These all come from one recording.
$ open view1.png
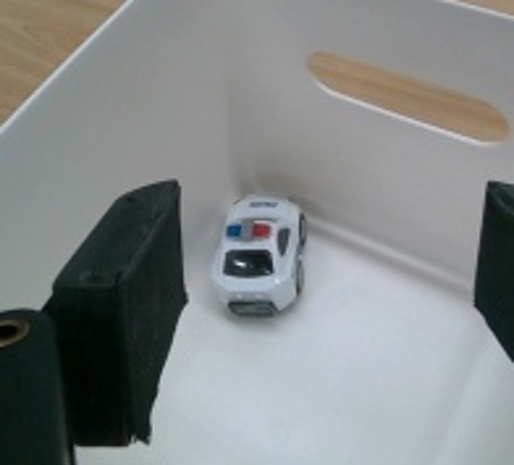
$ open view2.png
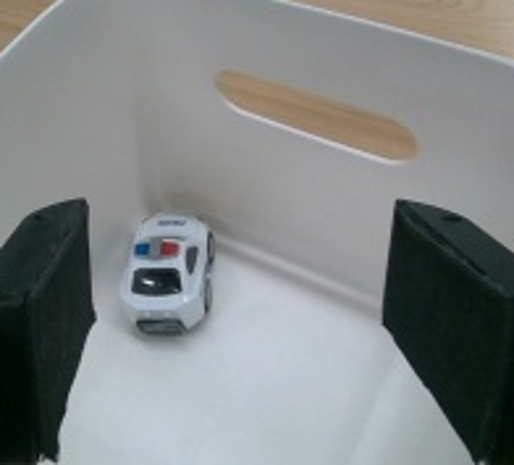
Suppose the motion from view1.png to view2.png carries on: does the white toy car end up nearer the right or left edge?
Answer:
left
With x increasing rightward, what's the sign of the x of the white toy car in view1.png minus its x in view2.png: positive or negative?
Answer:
positive
